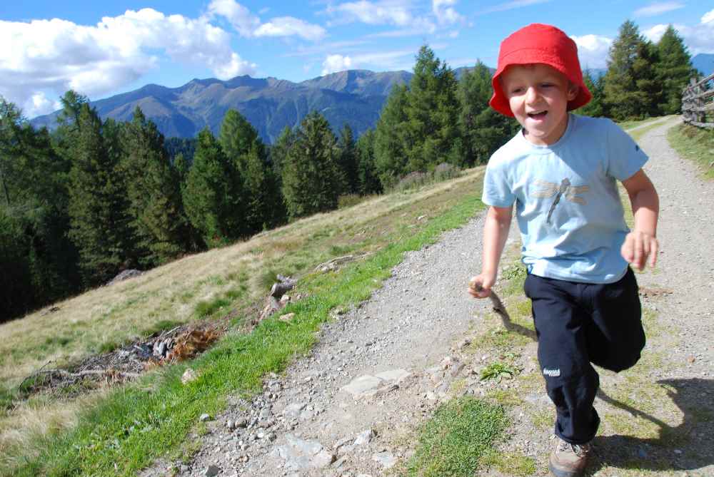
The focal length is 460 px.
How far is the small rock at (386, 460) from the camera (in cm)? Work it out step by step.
Edge pixels: (377, 453), (393, 466)
True size ≈ 14.0 cm
Apparent size = √((393 - 377)² + (466 - 453)²) = 21 px
Depth = focal length × true size / apparent size = 460 × 14.0 / 21 = 306.7 cm
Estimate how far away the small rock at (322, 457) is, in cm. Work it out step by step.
Edge pixels: (313, 466), (332, 453)
True size ≈ 16.7 cm
Apparent size = √((332 - 313)² + (466 - 453)²) = 23 px
Depth = focal length × true size / apparent size = 460 × 16.7 / 23 = 334.0 cm
